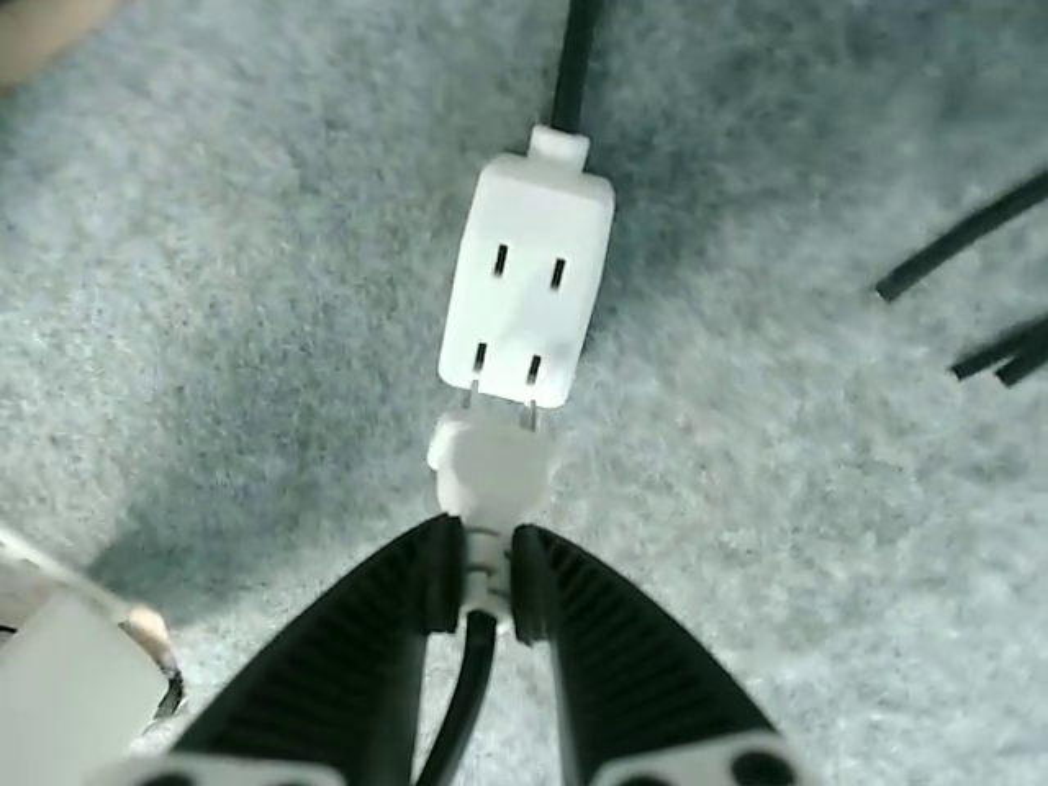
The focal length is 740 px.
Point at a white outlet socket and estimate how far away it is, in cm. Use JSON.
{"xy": [524, 295], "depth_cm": 14.9}
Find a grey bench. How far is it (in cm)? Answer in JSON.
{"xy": [198, 246], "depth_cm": 17.0}
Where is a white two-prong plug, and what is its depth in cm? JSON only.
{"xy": [488, 467], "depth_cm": 13.1}
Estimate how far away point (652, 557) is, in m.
0.201
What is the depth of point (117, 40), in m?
0.151
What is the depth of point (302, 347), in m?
0.180
